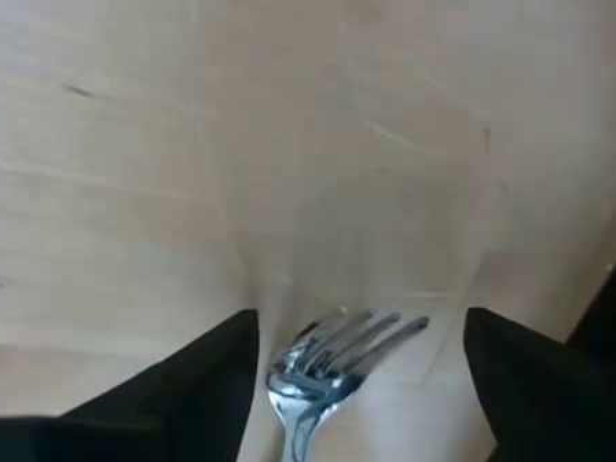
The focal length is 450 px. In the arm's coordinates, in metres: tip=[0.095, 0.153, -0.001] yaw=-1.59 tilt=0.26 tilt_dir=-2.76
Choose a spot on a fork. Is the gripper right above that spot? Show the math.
Fork: at (322, 371)
Spot straight below the gripper: (357, 313)
Gap right in the image ≈ -0.009 m
Gap up in the image ≈ -0.015 m
Image right, in the arm's axes = (cos(yaw), sin(yaw)) = (cos(-1.59), sin(-1.59)) = (-0.019, -1.000)
Image up, in the arm's axes = (-sin(yaw), cos(yaw)) = (1.000, -0.019)
Move = gap right × image right + gap up × image up = -0.009 × (-0.019, -1.000) + (-0.015) × (1.000, -0.019) = (-0.015, 0.009) m
Target = tip + move = (0.095, 0.153) + (-0.015, 0.009) = (0.080, 0.162) m
Length of the move = √((-0.015)² + 0.009²) = 0.017 m
Lined up (within 0.02 m)? 0.017 < 0.02, so yes
